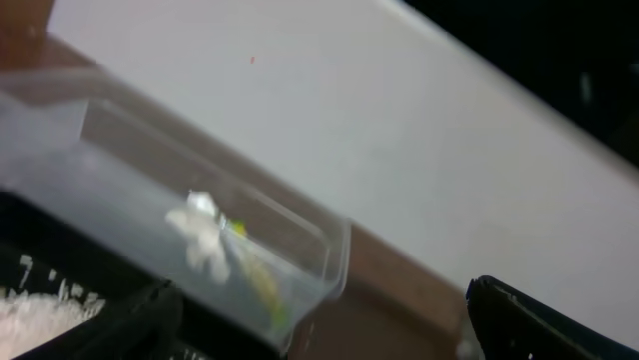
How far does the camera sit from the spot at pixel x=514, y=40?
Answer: 53.5 cm
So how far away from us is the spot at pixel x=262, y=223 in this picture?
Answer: 39.6 cm
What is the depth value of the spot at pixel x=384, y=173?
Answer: 62.4 cm
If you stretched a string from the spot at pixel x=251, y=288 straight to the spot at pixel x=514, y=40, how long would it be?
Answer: 56.2 cm
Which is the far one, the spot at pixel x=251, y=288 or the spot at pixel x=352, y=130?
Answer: The spot at pixel x=352, y=130
